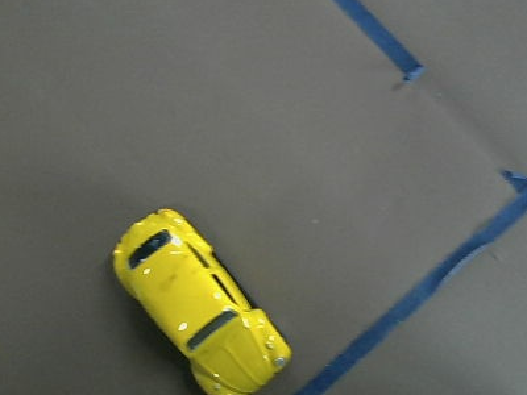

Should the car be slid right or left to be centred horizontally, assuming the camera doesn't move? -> right
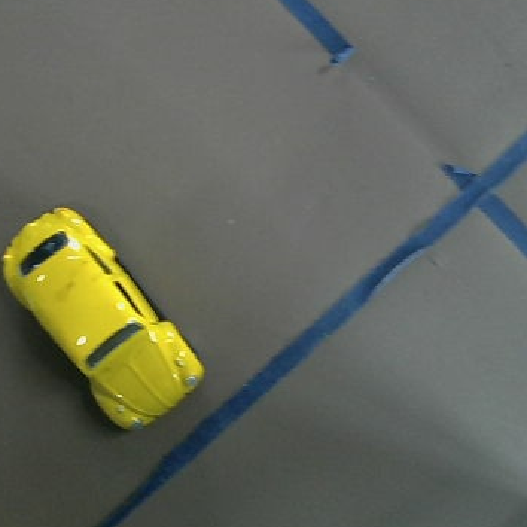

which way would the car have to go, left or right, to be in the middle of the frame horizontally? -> right
